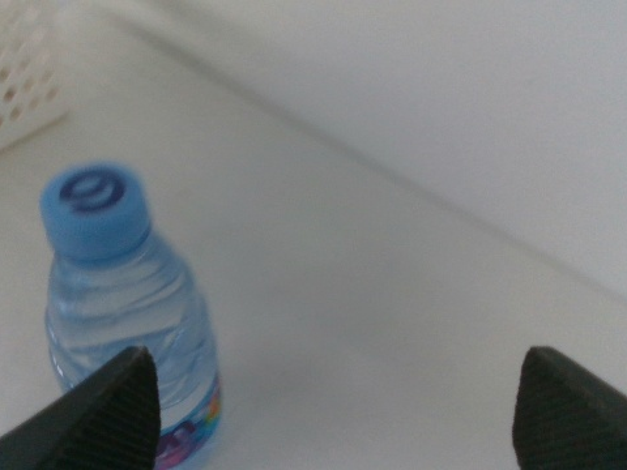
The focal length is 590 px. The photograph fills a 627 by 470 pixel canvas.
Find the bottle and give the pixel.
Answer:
[126,320]

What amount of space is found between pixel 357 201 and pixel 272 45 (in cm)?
13.7

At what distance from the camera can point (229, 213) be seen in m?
0.43

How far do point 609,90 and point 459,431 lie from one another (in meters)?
0.20

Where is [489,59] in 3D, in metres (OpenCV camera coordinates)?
(0.103, -0.103, 0.350)

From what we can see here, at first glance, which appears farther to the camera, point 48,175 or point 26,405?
point 48,175

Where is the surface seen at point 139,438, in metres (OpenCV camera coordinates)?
(-0.031, 0.036, 0.106)

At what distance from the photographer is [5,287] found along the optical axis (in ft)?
1.23

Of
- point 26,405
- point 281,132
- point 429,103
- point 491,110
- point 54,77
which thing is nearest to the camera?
point 26,405

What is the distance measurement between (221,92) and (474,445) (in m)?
0.36

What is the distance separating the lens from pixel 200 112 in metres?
0.52

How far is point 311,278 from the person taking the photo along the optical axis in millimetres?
403

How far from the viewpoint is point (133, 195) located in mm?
206

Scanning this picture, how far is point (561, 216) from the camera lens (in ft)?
1.24

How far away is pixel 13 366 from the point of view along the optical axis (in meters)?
0.34

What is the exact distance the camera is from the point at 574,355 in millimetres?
377

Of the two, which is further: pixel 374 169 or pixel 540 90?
pixel 374 169

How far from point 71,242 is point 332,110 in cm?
29.7
